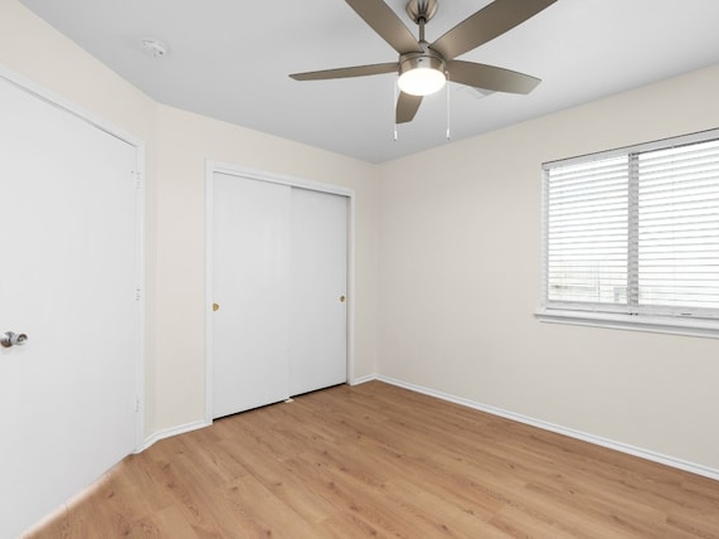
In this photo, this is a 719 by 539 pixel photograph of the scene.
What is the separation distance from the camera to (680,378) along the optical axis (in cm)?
233

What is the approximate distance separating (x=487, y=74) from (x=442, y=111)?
1.27 m

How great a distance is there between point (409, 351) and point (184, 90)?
10.4 ft

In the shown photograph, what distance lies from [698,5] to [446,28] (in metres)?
1.17

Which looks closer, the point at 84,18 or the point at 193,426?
the point at 84,18

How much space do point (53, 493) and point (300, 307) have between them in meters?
2.26

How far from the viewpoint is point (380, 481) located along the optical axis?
2.29m

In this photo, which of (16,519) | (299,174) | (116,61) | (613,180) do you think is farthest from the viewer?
(299,174)

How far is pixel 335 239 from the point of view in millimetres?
4180

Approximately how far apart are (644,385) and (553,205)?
1499 mm

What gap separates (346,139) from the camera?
141 inches

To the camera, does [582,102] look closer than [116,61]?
No

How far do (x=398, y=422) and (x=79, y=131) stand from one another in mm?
3038

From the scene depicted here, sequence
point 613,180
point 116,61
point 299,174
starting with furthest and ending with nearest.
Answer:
point 299,174 > point 613,180 > point 116,61

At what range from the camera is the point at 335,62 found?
2.25m

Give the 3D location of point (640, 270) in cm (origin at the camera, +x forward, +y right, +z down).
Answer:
(258, 203, 1)

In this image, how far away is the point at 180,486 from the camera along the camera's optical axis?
2266 mm

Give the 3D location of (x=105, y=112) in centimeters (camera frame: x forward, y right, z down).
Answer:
(236, -158, -97)

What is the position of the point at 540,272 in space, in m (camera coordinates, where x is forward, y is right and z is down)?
(3.03, 1.53, 0.03)

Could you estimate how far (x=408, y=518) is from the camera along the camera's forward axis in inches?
76.5

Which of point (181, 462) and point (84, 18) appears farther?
point (181, 462)

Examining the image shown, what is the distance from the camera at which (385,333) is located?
4.39 metres

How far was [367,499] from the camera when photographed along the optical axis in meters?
2.11
